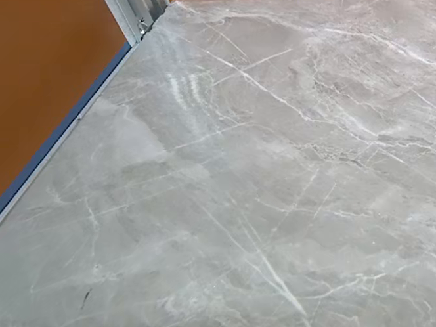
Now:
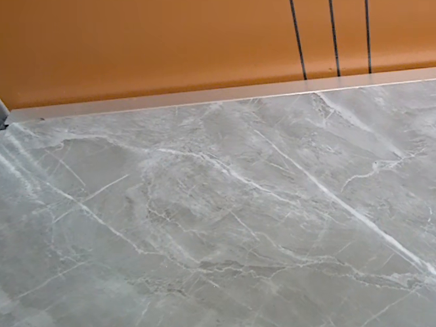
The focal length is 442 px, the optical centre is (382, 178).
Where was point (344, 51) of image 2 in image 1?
out of view
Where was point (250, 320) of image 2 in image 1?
out of view
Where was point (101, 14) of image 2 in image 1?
out of view
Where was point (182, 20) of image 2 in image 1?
out of view
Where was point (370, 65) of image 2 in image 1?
out of view
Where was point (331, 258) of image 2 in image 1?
out of view
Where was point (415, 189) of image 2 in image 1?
out of view
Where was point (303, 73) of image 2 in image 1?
out of view
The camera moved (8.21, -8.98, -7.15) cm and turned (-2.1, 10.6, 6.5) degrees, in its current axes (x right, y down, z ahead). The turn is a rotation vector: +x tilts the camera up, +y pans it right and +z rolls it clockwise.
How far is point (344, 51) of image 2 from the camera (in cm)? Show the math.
In image 1: out of view, so can't triangulate
Estimated depth ≈ 47.6 cm
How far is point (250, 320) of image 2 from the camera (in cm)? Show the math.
In image 1: out of view, so can't triangulate
Estimated depth ≈ 30.4 cm
